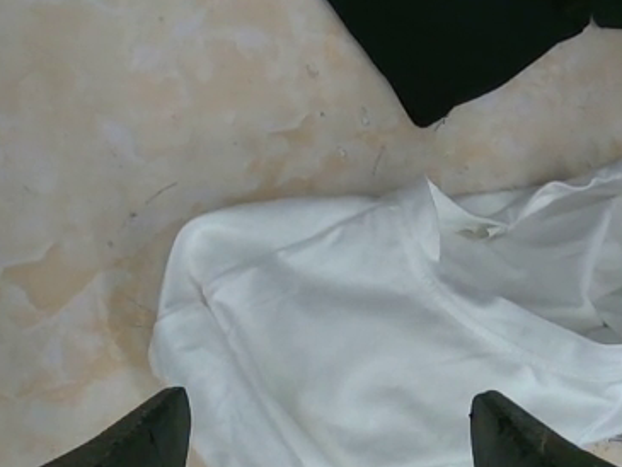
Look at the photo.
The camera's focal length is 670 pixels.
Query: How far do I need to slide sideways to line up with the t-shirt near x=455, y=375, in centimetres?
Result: Right: 5.9 cm.
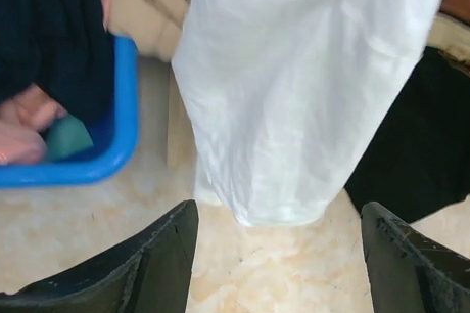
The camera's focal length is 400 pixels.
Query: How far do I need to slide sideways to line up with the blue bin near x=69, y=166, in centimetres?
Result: Left: 16.5 cm.
